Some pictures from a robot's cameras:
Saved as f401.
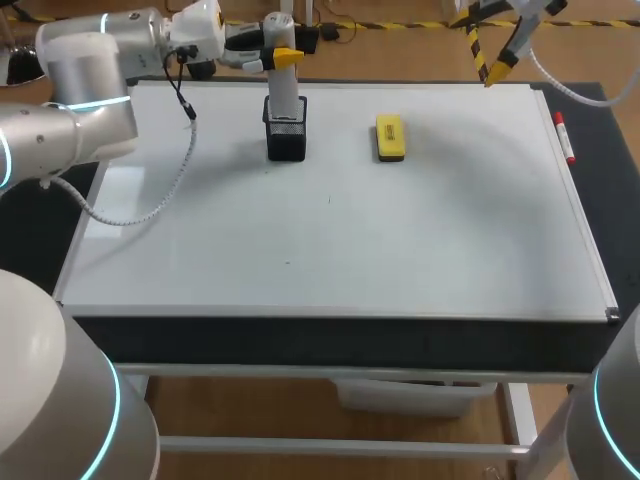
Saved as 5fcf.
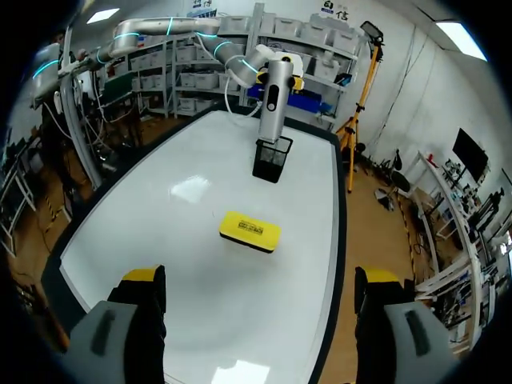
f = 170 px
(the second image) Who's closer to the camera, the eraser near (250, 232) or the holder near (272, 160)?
That's the eraser.
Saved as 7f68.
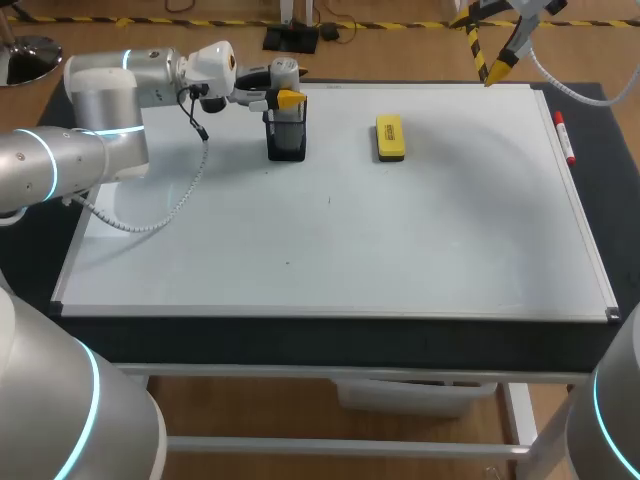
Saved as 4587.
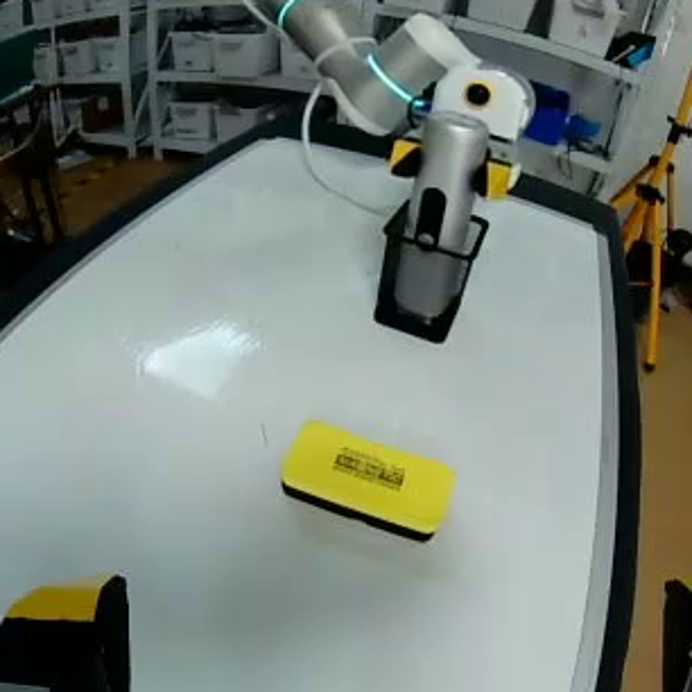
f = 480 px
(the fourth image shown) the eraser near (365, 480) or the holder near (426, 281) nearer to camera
Should be the eraser.
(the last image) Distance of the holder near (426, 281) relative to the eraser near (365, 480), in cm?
About 17.8 centimeters.
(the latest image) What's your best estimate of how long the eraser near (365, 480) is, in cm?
Maybe 10.9 centimeters.
